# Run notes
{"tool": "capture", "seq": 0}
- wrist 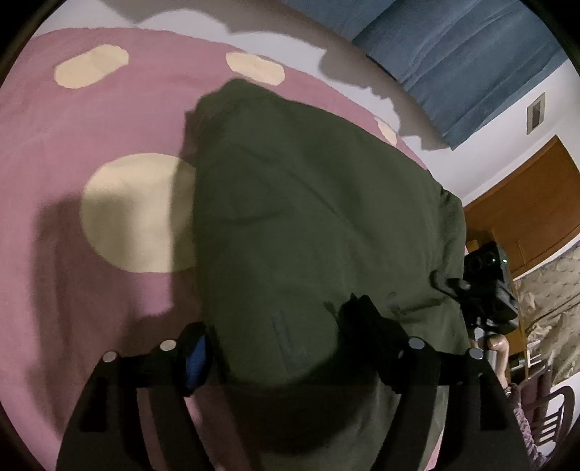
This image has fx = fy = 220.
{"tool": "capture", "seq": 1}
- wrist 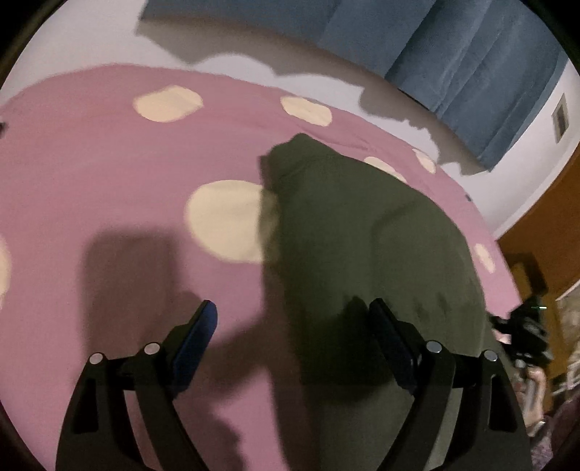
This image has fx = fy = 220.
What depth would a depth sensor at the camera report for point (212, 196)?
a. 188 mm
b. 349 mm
a
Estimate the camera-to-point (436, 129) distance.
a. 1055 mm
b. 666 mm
b
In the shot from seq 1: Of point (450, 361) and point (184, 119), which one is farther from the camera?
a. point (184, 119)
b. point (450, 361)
a
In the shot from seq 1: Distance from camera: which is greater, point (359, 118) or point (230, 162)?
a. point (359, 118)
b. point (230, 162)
a
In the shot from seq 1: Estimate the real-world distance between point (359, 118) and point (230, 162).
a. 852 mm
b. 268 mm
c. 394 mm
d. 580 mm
c
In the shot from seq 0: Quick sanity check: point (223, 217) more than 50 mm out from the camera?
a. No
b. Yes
b
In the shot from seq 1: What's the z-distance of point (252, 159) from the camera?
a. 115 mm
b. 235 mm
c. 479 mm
b
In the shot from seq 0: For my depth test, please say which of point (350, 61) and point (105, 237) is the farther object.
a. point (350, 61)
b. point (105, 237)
a
